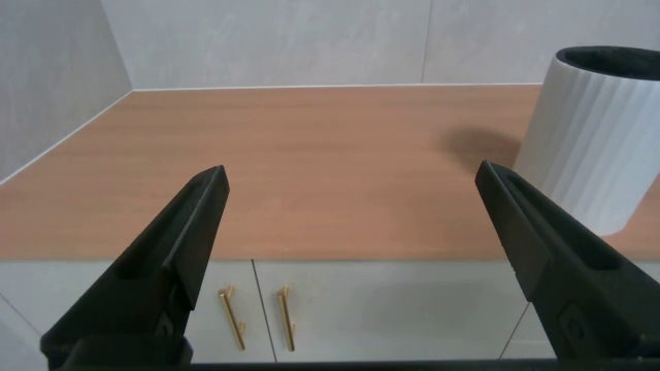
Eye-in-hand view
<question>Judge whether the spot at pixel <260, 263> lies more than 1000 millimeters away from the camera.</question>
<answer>No</answer>
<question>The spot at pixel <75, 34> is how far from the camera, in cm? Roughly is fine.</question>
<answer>It's 71 centimeters away.</answer>
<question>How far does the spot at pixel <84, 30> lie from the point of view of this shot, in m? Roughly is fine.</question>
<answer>The camera is 0.73 meters from the spot at pixel <84, 30>.</answer>
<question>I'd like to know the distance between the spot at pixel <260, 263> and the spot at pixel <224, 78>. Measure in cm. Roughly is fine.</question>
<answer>64 centimeters or so.</answer>
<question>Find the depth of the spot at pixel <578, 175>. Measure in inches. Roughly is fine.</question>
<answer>It's 15 inches away.</answer>
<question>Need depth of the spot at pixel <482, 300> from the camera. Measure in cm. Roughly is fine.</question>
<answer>Close to 48 centimeters.</answer>
